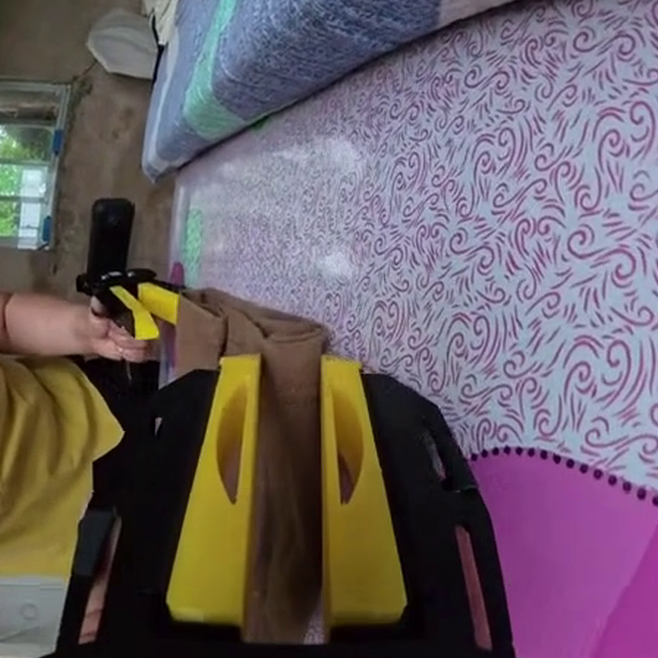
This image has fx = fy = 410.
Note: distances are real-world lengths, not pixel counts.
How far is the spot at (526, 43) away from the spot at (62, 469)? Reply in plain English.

The direct distance between the spot at (526, 43) and the spot at (62, 469) works out to 922mm.

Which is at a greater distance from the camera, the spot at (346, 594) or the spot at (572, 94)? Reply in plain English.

For the spot at (346, 594) versus the spot at (572, 94), the deeper object is the spot at (572, 94).

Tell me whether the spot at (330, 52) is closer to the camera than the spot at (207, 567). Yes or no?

No.

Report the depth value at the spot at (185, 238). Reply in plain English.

The scene depth at the spot at (185, 238) is 688mm.

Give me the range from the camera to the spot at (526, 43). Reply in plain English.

The distance between the camera and the spot at (526, 43) comes out to 138mm.

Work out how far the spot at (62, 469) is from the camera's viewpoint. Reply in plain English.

From where the picture was taken, the spot at (62, 469) is about 690mm away.

